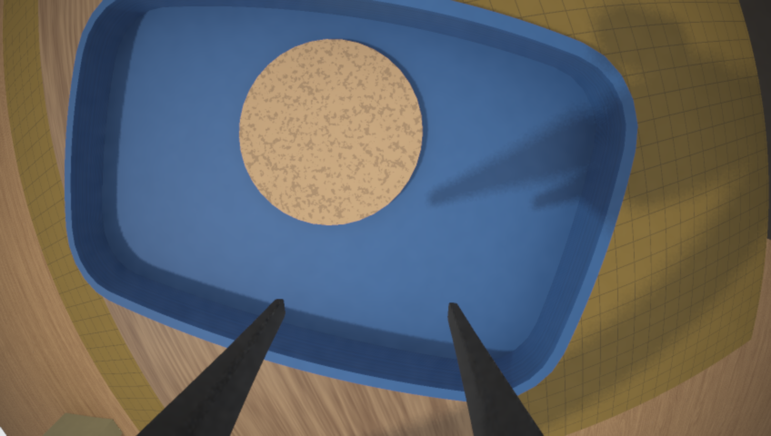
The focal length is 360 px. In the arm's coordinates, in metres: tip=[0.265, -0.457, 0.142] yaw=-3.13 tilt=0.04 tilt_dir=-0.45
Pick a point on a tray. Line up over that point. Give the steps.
Tray: pixel (387, 274)
Spot straight below the gripper: (380, 238)
Offset right in the picture ≈ 0.004 m
Offset up in the picture ≈ -0.018 m
Picture right, in the arm's axes = (cos(yaw), sin(yaw)) = (cos(-3.13), sin(-3.13)) = (-1.000, -0.012)
Picture up, in the arm's axes = (-sin(yaw), cos(yaw)) = (0.012, -1.000)
Move = offset right · picture right + offset up · picture up = 0.004 · (-1.000, -0.012) + (-0.018) · (0.012, -1.000) = (-0.004, 0.018) m
Target = tip + move = (0.265, -0.457) + (-0.004, 0.018) = (0.261, -0.439) m
Distance to move = √((-0.004)² + 0.018²) = 0.018 m
Already lined up (within 0.02 m)? 0.018 < 0.02, so yes
